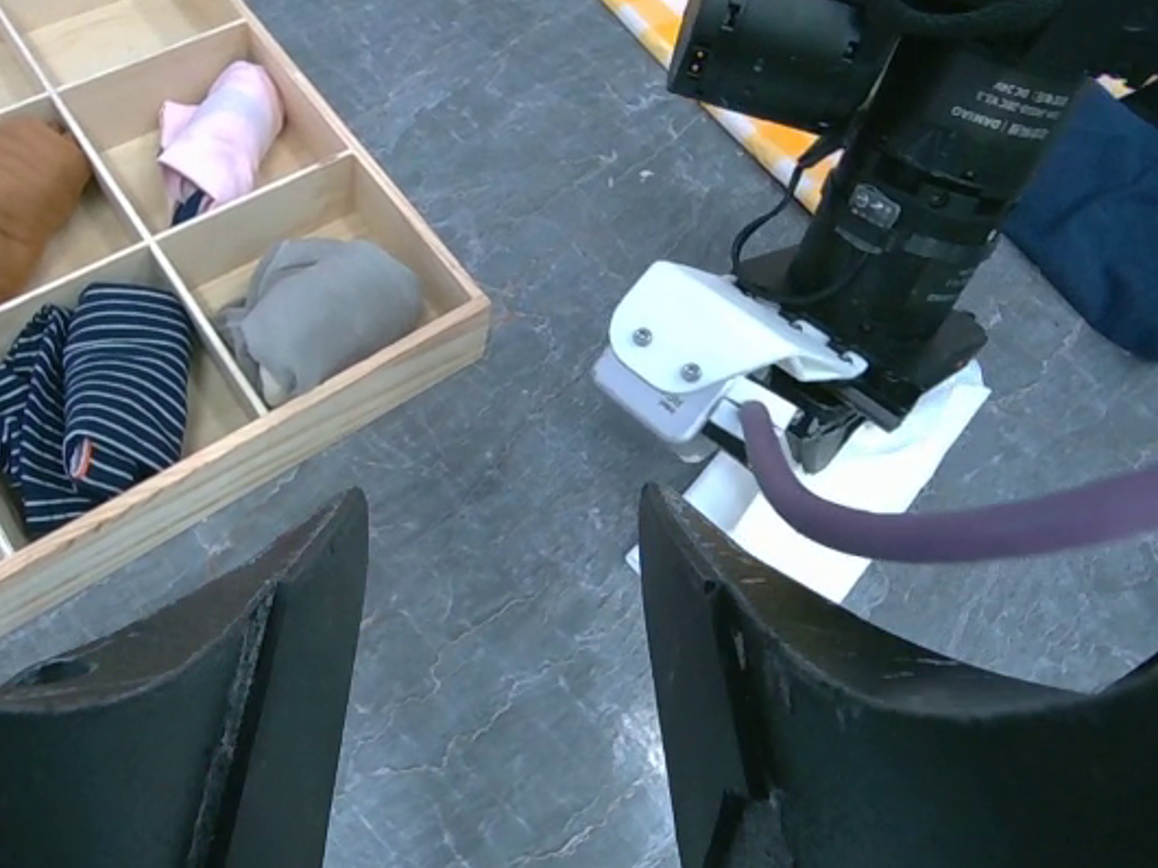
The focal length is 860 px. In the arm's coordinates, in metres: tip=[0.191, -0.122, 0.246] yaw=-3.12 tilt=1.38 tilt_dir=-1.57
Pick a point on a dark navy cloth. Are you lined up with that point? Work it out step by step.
Dark navy cloth: pixel (79, 415)
Spot straight below the gripper: (454, 721)
Offset right in the picture ~ -0.156 m
Offset up in the picture ~ 0.105 m
Picture right, in the arm's axes = (cos(yaw), sin(yaw)) = (cos(-3.12), sin(-3.12)) = (-1.000, -0.022)
Picture up, in the arm's axes = (-sin(yaw), cos(yaw)) = (0.022, -1.000)
Move = offset right * picture right + offset up * picture up = -0.156 * (-1.000, -0.022) + 0.105 * (0.022, -1.000) = (0.158, -0.102) m
Target = tip + move = (0.191, -0.122) + (0.158, -0.102) = (0.349, -0.224) m
Distance to move = sqrt(0.158**2 + (-0.102)**2) = 0.188 m
Lined up (within 0.02 m)? 0.188 >= 0.02, so no
